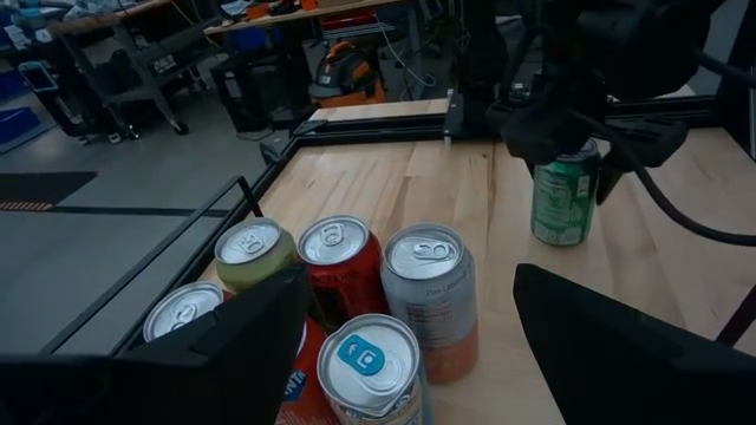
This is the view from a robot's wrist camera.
In the camera image, which side of the red Zero can at 339,247, left or right, is the one nearer the gripper? Answer: Right
If this photo were turned upside down, which would then appear higher in it: the red Zero can at 339,247 or the green can at 565,178? Answer: The red Zero can
If the camera image were accidentally flipped horizontally twice, which side of the gripper would the red Zero can at 339,247 be on, left or right? Answer: Left
